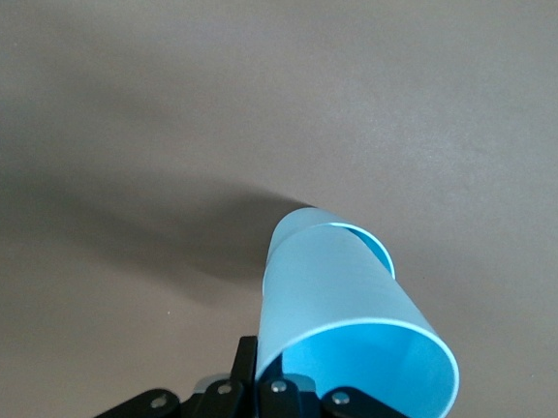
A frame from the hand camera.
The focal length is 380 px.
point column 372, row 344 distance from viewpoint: 7 in
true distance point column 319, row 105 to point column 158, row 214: 6 in
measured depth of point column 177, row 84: 10 in
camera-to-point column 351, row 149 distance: 11 in
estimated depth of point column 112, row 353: 12 in
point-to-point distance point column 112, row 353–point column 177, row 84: 9 in
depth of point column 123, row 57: 10 in
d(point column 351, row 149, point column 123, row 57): 7 in
